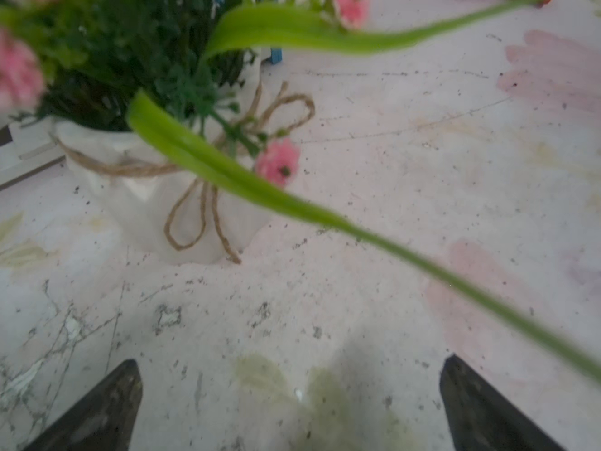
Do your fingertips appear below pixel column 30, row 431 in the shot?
no
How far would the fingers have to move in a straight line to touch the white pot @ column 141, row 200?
0.075 m
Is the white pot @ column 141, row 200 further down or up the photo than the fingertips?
up
